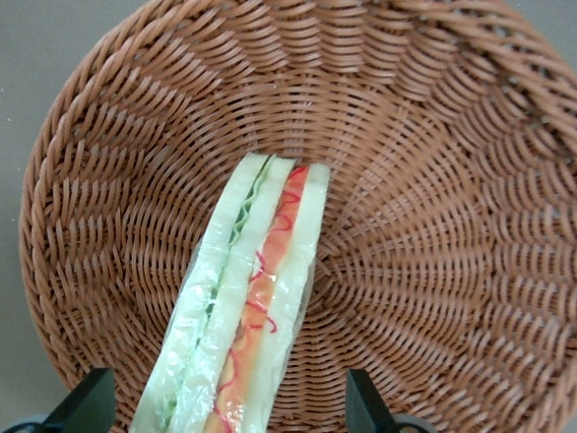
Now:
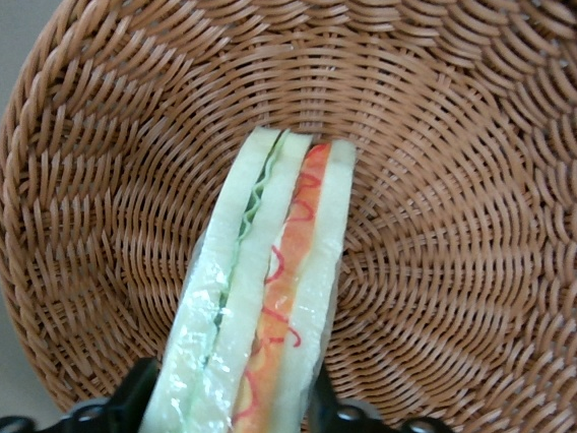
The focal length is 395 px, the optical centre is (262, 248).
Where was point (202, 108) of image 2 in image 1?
[200, 138]
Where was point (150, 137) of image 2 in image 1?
[155, 163]
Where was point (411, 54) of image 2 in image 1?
[374, 90]
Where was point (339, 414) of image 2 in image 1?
on the gripper
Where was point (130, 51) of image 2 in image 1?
[139, 93]
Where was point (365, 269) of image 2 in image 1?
[343, 272]
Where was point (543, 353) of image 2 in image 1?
[498, 338]
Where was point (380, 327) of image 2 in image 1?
[359, 322]
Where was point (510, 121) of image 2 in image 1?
[458, 144]
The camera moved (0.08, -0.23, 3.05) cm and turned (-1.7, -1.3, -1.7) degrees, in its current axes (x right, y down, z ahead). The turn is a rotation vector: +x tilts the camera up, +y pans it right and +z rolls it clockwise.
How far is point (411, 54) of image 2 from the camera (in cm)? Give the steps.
Match in image 1: (374, 90)
Lens distortion: small
Corrected for the turn = (374, 90) rotated by (1.7, 1.3, 1.7) degrees = (390, 79)
Shift in y = 79 - 54 = 25 px
Pixels from centre = 79 - 248 = -169 px
Depth = (focal length * move down - pixels from centre * move ahead) / shift = (395 * (-0.23) - (-169) * 3.05) / 25 = (-90.85 - (-515.45)) / 25 = 424.6 / 25 = 17.0 cm
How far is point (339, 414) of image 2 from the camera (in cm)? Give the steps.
Match in image 1: it moves with the camera, so can't triangulate
Depth ≈ 11.3 cm
